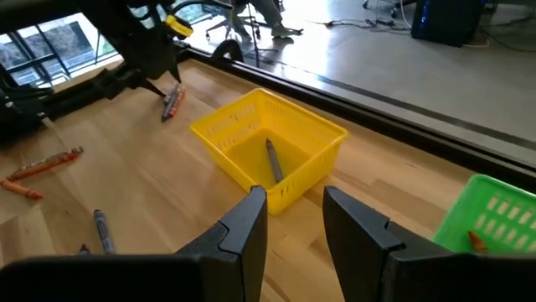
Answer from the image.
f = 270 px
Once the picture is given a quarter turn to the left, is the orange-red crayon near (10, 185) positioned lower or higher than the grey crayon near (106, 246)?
lower
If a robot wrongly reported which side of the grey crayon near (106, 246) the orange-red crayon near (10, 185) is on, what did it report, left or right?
right
